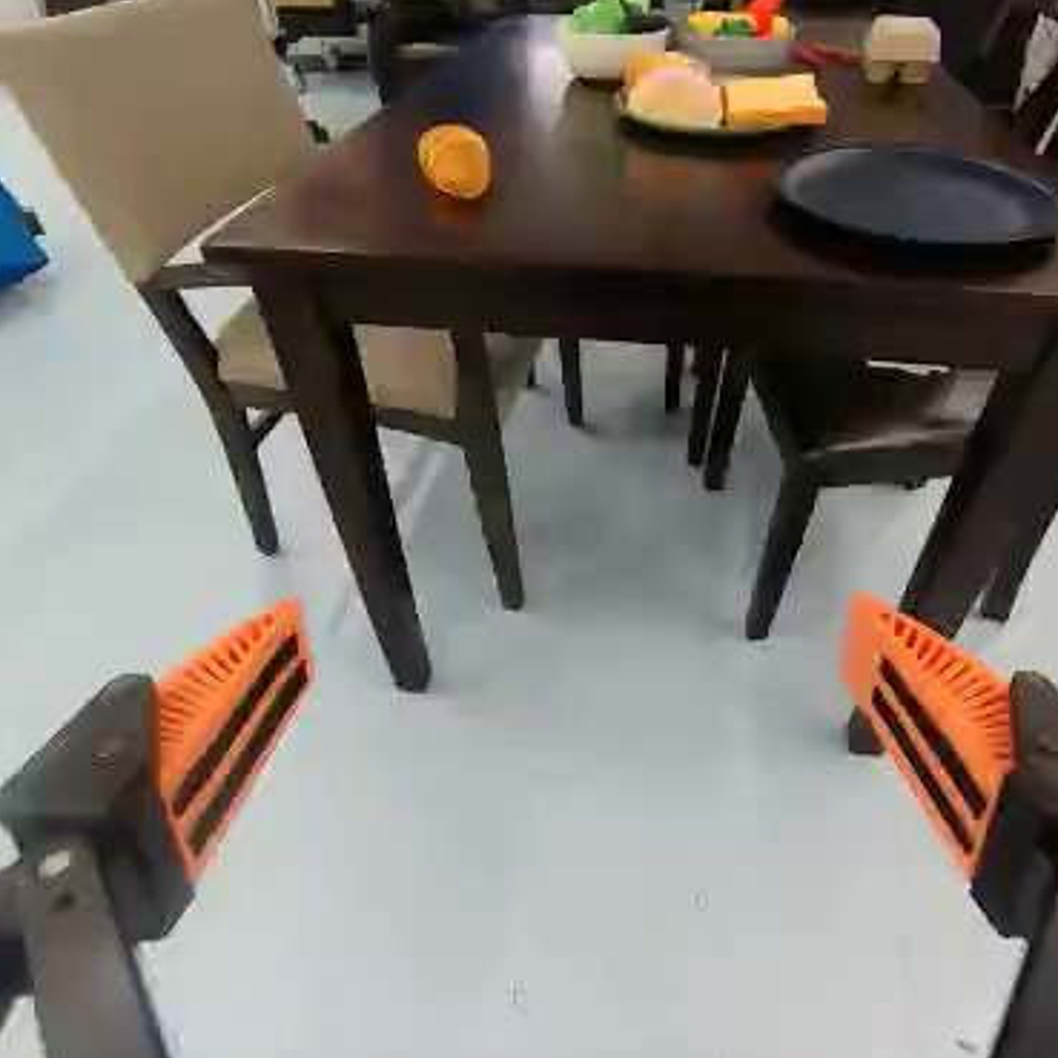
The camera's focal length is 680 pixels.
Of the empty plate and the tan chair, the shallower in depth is the empty plate.
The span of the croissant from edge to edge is 2.8 inches.
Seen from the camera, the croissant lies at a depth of 25.0 inches.
